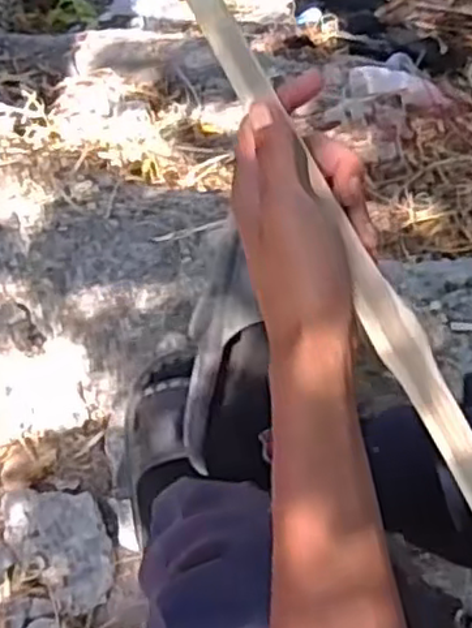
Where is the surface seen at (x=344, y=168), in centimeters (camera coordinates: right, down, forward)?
(5.8, -7.9, 43.5)

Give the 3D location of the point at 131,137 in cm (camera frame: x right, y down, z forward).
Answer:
(-19.4, -32.6, 147.1)

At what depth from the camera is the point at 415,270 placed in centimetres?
114.8

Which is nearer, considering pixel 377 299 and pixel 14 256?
pixel 377 299

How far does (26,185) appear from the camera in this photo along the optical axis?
1.157 m

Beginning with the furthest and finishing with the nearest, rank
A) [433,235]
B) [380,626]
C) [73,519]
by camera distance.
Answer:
[433,235] → [73,519] → [380,626]

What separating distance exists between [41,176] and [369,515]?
897 mm

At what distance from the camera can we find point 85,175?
118.8 cm

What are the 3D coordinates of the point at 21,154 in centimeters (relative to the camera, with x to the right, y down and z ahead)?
(-31.9, -23.8, 118.6)

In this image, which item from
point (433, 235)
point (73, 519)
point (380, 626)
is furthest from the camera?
point (433, 235)

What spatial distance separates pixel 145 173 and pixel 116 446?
0.498m

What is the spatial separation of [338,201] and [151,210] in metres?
0.745

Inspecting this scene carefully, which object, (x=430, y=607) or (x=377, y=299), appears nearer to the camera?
(x=377, y=299)

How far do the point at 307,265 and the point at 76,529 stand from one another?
0.691 m

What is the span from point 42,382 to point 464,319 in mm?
554

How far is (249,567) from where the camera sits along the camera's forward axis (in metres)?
0.456

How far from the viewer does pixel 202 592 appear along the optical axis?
1.533 ft

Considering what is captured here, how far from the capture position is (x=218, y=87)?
1533 mm

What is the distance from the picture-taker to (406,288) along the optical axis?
112.0 centimetres

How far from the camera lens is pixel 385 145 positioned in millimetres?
1428

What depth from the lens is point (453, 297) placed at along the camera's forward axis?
41.96 inches

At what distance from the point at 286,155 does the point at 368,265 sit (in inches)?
2.83
